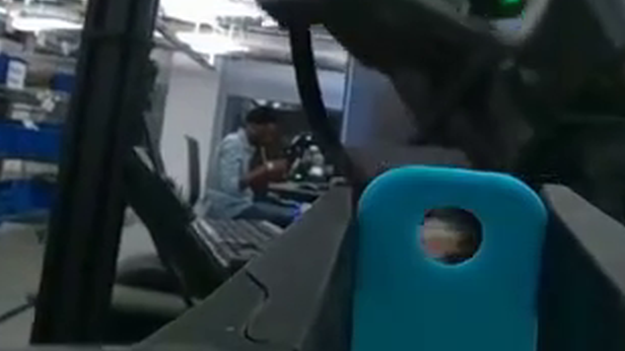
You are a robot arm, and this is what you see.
Of the light blue handle located at <445, 317> and the point at <80, 242>, the one farther from the camera is the point at <80, 242>.
The range from the camera to the point at <337, 349> is 8.6 centimeters.
The point at <80, 242> lies at a distance from the light blue handle located at <445, 317> of about 37.3 centimeters.
Relative to the camera, the point at <157, 189> sits at a depth of 43.2 centimeters.
When the point at <293, 341> and the point at <429, 347> are compared by distance to the camera, the closer is the point at <293, 341>.
